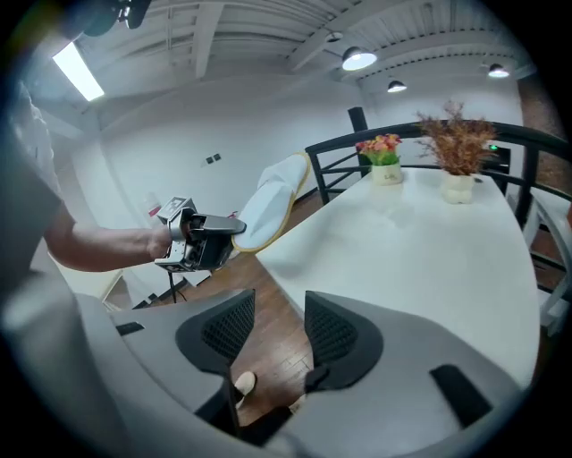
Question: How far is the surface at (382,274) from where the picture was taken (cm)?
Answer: The surface at (382,274) sits about 19.9cm away.

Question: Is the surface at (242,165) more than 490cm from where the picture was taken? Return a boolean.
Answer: False

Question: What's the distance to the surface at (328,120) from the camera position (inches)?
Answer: About 111.0in.

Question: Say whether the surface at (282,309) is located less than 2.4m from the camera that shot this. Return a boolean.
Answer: True

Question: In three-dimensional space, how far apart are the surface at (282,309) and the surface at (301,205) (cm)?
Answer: I'd say 211.9cm.

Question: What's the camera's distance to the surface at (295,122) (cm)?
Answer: The camera is 239.1cm from the surface at (295,122).

